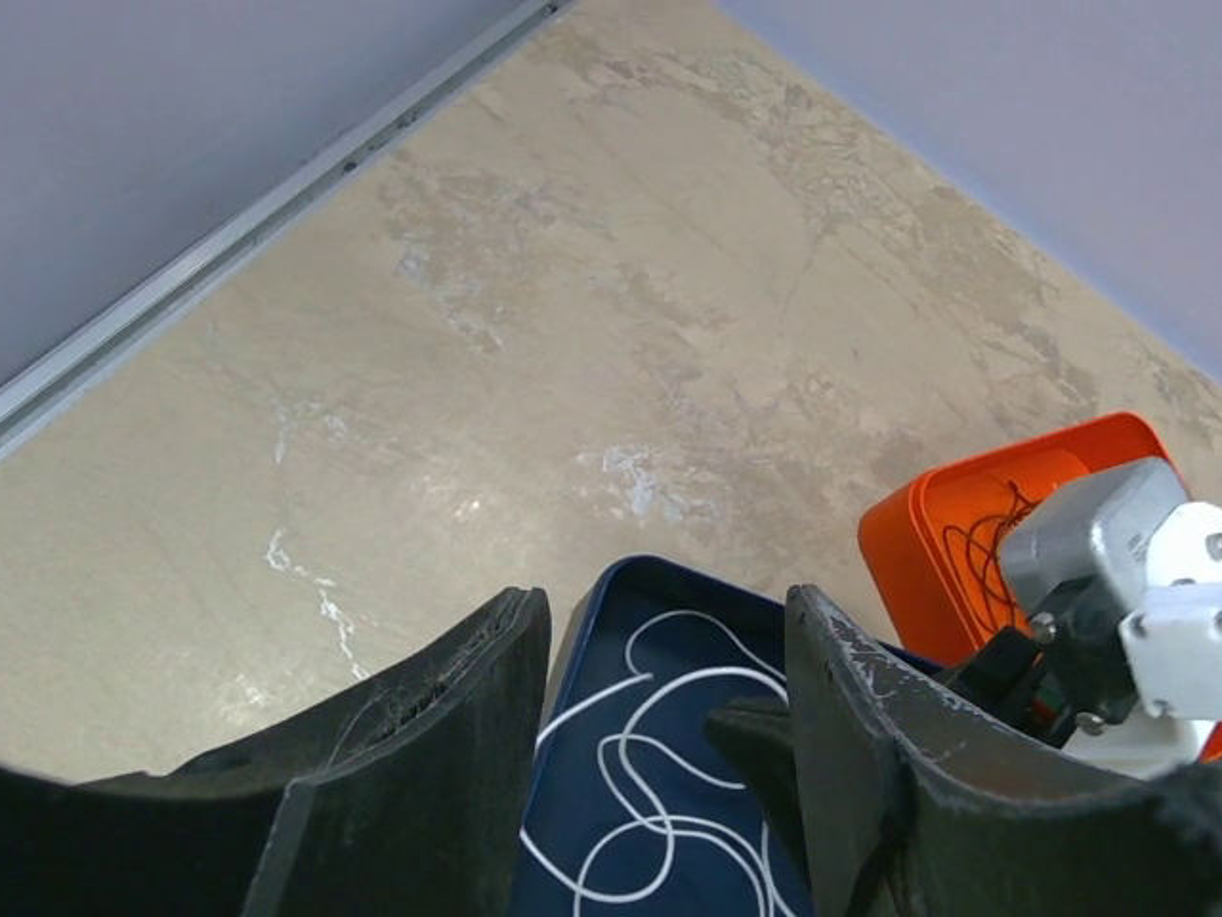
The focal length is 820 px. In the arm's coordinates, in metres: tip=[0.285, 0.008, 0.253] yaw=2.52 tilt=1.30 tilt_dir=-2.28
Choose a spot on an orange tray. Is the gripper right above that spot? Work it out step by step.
Orange tray: at (949, 610)
Spot straight below the gripper: (503, 755)
Error right in the picture ≈ 0.200 m
Error up in the picture ≈ 0.071 m
Picture right, in the arm's axes = (cos(yaw), sin(yaw)) = (cos(2.52), sin(2.52)) = (-0.813, 0.582)
Picture up, in the arm's axes = (-sin(yaw), cos(yaw)) = (-0.582, -0.813)
Move = error right × picture right + error up × picture up = 0.200 × (-0.813, 0.582) + 0.071 × (-0.582, -0.813) = (-0.204, 0.059) m
New position = tip + move = (0.285, 0.008) + (-0.204, 0.059) = (0.081, 0.067) m
Distance to move = √((-0.204)² + 0.059²) = 0.212 m
Lined up (within 0.02 m)? 0.212 ≥ 0.02, so no
